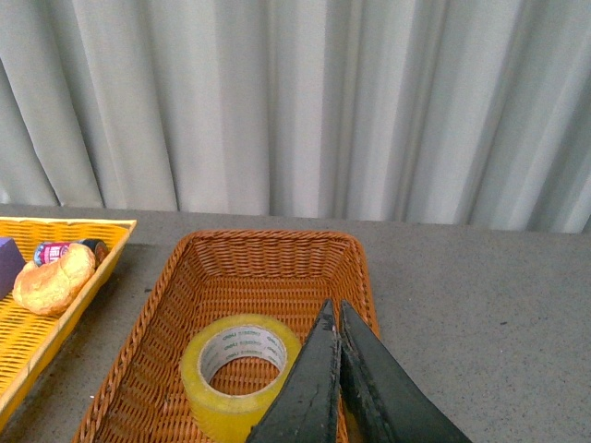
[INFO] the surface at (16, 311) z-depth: 45 cm.
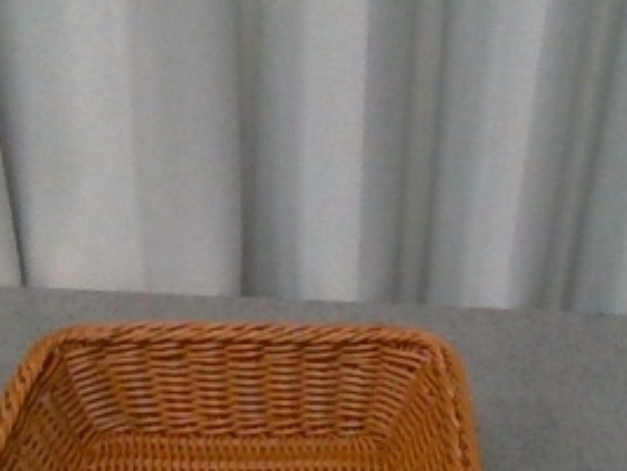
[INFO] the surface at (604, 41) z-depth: 66 cm.
